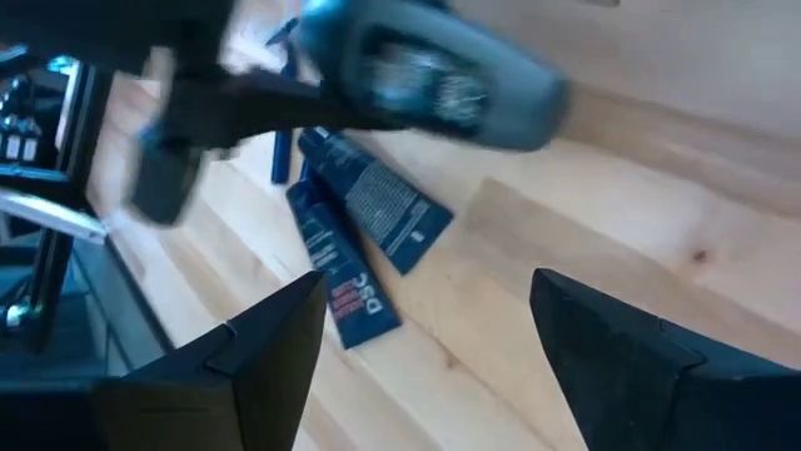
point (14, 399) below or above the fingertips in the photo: below
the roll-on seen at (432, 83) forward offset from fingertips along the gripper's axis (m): 0.052
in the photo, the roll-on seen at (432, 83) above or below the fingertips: above
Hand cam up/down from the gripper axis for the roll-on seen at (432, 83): up
